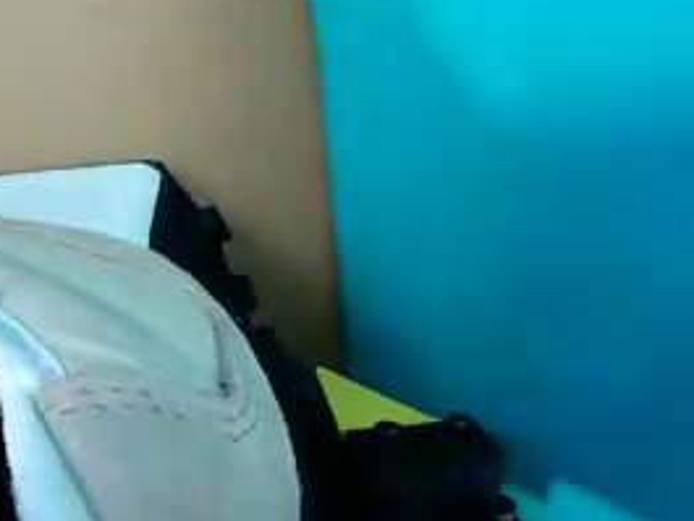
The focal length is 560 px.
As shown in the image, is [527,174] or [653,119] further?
[527,174]

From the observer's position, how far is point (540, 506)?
0.092m

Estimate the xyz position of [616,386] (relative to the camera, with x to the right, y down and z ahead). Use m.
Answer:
(0.040, 0.020, 0.074)

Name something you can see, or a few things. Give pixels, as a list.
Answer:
- heel collar [153, 383]

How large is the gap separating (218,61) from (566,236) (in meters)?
0.103

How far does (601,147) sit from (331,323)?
0.109 meters

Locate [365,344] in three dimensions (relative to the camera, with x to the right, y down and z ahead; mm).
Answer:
(6, 23, 154)

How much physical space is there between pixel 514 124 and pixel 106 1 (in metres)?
0.108

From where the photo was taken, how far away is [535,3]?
0.240 feet

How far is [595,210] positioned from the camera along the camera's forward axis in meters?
0.073

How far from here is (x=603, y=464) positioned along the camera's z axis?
3.03 inches

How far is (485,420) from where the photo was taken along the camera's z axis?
10.6cm

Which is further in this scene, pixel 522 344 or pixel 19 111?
pixel 19 111

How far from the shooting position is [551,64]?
74 mm

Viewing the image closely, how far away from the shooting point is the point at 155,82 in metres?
0.133

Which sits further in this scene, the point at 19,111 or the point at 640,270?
the point at 19,111

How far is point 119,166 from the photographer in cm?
12.7

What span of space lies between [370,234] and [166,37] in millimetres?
75
